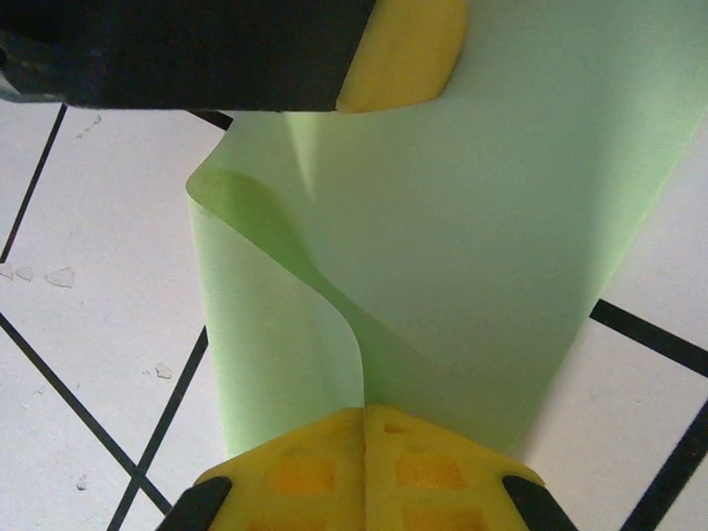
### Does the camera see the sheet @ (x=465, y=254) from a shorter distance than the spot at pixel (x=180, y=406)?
Yes.

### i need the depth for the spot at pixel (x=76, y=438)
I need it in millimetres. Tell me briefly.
The camera is separated from the spot at pixel (x=76, y=438) by 137 millimeters.

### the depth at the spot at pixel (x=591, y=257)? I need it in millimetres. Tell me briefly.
The depth of the spot at pixel (x=591, y=257) is 81 millimeters.

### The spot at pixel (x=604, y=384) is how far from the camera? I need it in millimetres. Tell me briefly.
From where the picture was taken, the spot at pixel (x=604, y=384) is about 78 millimeters away.

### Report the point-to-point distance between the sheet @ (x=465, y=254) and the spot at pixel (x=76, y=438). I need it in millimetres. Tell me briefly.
The Euclidean distance from the sheet @ (x=465, y=254) to the spot at pixel (x=76, y=438) measures 133 millimeters.

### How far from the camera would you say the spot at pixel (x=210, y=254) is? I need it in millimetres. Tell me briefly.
The depth of the spot at pixel (x=210, y=254) is 119 millimeters.

